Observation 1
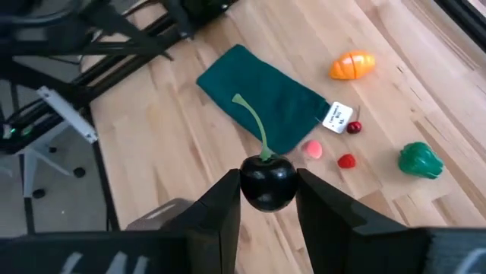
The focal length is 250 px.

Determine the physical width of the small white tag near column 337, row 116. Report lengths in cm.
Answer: 3.6 centimeters
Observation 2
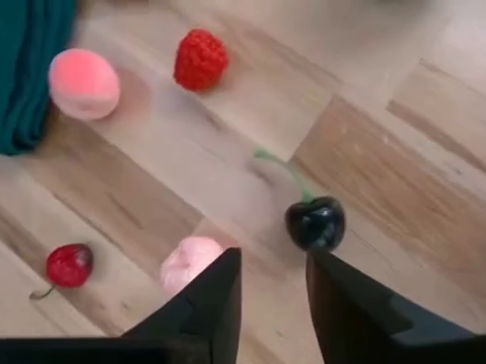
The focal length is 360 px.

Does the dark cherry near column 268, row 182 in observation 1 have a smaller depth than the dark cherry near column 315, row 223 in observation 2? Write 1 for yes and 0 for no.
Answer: 1
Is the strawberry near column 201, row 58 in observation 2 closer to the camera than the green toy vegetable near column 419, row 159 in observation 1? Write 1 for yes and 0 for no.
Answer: 1
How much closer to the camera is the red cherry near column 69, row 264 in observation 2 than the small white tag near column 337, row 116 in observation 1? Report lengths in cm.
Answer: 23.9 centimeters
